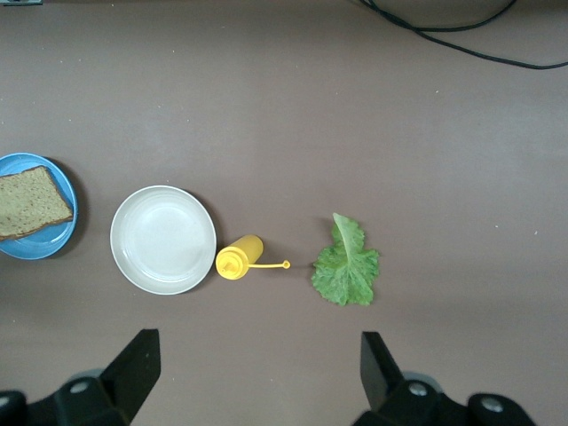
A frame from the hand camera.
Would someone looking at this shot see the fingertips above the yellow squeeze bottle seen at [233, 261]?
no
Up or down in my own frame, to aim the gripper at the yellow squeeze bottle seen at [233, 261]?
down
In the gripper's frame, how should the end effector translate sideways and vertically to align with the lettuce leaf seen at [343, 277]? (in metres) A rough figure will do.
0.11 m right; 0.10 m down
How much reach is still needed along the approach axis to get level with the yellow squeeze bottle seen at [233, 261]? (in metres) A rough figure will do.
about 0.31 m
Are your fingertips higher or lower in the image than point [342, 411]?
higher
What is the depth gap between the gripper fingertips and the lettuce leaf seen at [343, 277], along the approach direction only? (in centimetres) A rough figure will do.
about 42 cm
